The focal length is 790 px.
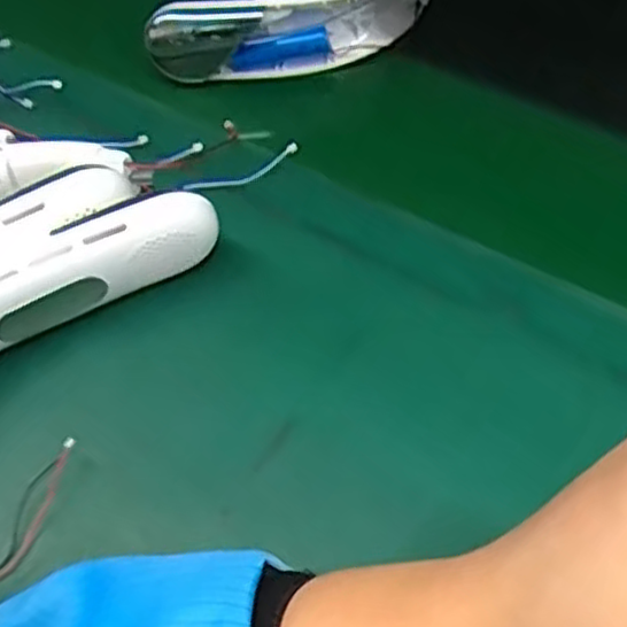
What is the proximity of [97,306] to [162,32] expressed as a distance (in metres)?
0.220

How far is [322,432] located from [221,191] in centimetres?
16.7

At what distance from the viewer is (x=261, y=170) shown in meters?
0.493

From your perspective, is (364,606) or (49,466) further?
(49,466)

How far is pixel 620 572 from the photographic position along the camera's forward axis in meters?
0.160

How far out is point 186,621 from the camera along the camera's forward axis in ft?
0.713

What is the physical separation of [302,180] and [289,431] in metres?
0.168

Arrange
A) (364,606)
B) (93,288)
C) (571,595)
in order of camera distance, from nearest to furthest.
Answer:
(571,595) < (364,606) < (93,288)

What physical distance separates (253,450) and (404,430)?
0.259 ft

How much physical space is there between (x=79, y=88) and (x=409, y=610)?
0.459 metres

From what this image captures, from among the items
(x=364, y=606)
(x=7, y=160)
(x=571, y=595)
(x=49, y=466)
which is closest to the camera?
(x=571, y=595)

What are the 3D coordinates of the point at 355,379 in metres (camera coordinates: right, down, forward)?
(0.022, 0.035, 0.411)

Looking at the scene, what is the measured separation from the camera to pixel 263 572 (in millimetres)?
234

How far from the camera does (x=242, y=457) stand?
38.1 centimetres

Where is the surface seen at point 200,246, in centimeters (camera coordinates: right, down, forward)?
(-6.2, -3.6, 44.0)

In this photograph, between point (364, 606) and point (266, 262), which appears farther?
point (266, 262)

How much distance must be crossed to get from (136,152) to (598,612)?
1.405 ft

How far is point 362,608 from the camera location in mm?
209

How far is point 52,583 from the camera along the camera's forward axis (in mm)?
259

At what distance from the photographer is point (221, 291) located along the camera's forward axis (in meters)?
0.436

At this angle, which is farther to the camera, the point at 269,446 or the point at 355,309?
the point at 355,309

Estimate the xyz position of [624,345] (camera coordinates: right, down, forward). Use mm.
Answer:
(172, 17, 429)

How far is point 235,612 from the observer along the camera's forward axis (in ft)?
0.713
